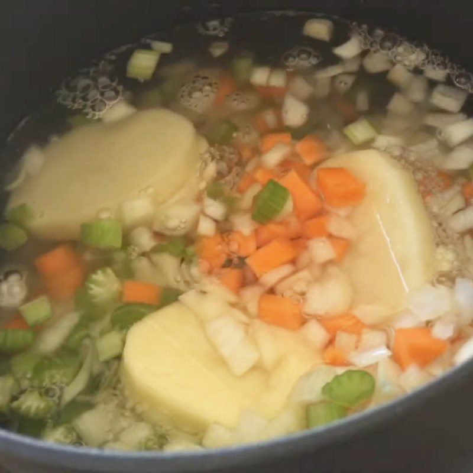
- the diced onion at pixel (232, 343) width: 10 millimeters
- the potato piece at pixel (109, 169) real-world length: 72 millimeters
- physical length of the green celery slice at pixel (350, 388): 15 millimeters
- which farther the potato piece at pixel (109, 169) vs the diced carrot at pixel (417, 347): the potato piece
